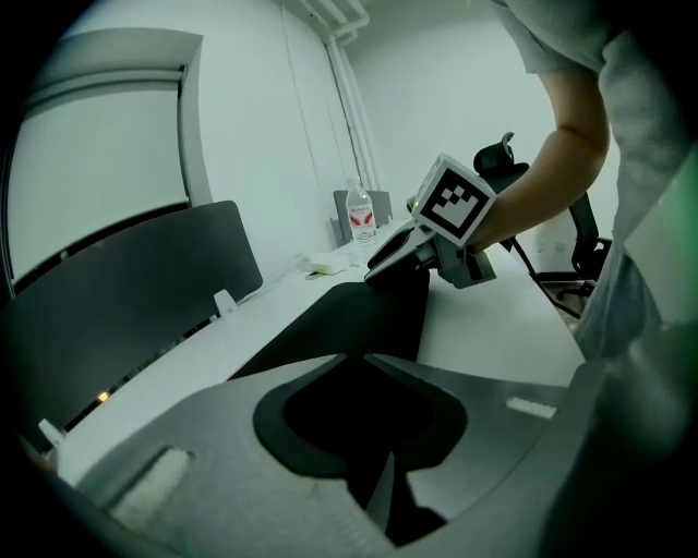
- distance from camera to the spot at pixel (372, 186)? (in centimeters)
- 115.9 cm
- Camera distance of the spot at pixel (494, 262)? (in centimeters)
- 29.1 cm
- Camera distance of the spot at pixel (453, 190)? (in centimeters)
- 12.9 cm
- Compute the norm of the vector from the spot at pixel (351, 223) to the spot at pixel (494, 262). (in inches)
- 13.4 in
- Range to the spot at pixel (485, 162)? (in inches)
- 23.2 in
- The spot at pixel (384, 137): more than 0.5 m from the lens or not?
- yes
